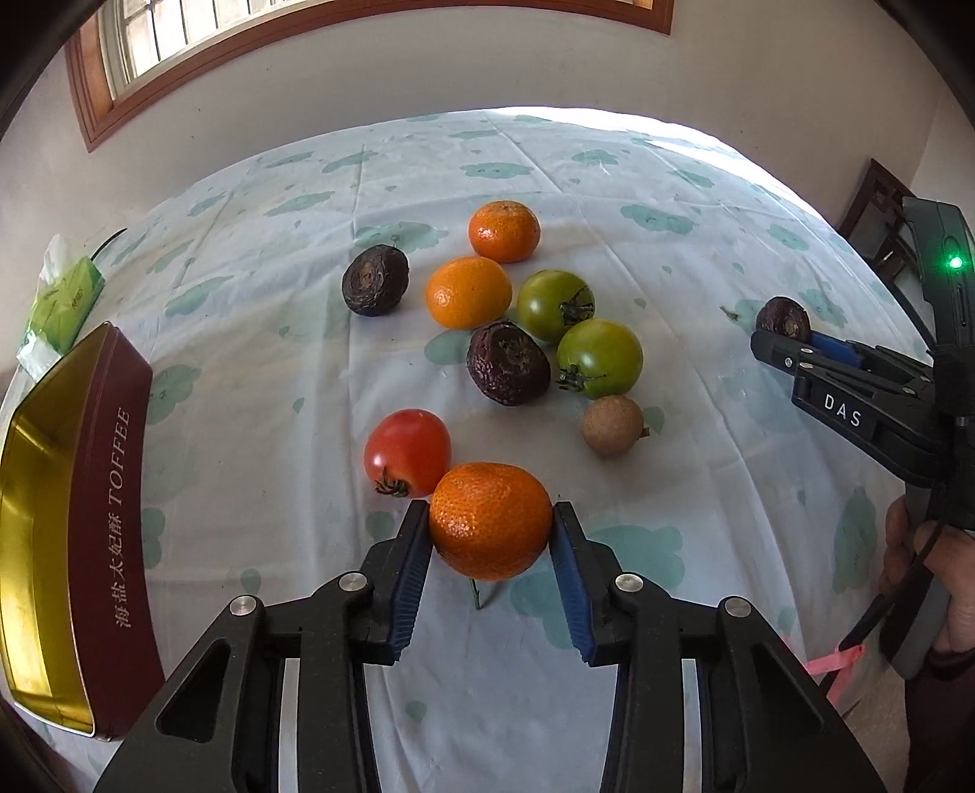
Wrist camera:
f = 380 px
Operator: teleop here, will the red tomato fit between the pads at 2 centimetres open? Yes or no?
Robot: no
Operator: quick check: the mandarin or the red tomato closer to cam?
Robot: the mandarin
